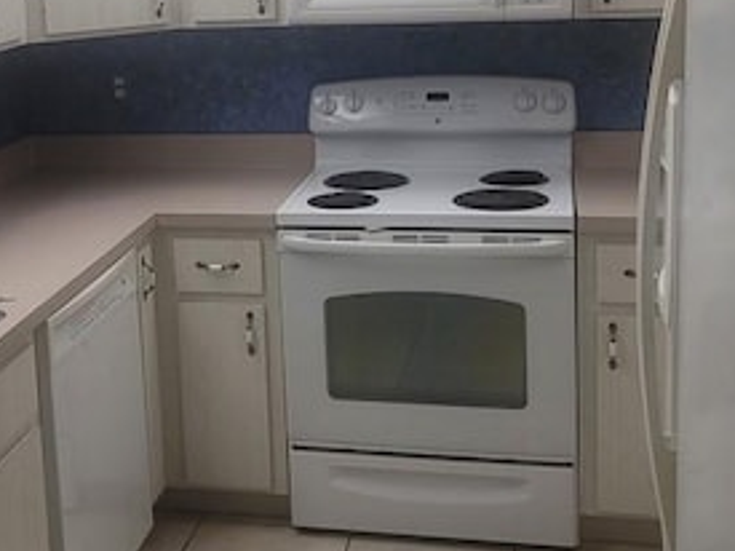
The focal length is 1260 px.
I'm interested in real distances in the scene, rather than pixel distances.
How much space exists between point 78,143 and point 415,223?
4.32 feet

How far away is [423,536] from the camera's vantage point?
11.5 feet

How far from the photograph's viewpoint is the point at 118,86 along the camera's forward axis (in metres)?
3.95

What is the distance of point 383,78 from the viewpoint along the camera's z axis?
3835 millimetres

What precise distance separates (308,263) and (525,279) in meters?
0.55

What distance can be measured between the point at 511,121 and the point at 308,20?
0.70m

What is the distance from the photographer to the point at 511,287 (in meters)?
3.28

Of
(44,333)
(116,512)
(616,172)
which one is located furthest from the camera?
(616,172)

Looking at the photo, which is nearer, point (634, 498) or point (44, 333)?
point (44, 333)

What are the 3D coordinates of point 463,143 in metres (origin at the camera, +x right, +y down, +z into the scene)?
(0.28, -0.40, 3.79)

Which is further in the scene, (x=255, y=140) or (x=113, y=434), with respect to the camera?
(x=255, y=140)

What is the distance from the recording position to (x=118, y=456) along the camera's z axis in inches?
122

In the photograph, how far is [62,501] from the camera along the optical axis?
2705 mm

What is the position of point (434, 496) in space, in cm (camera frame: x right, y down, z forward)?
(17, 58, 348)

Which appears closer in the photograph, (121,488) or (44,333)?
(44,333)

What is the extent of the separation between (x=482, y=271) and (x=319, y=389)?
55cm

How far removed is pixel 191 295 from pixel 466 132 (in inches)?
38.4

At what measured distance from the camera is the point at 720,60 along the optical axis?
5.36 feet

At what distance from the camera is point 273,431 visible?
3.51 m

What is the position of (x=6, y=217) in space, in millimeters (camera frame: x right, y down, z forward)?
(-982, -151, 3352)

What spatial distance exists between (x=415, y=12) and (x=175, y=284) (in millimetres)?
981

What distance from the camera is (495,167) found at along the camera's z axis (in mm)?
3757

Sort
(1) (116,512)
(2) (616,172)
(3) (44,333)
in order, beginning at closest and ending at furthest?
1. (3) (44,333)
2. (1) (116,512)
3. (2) (616,172)
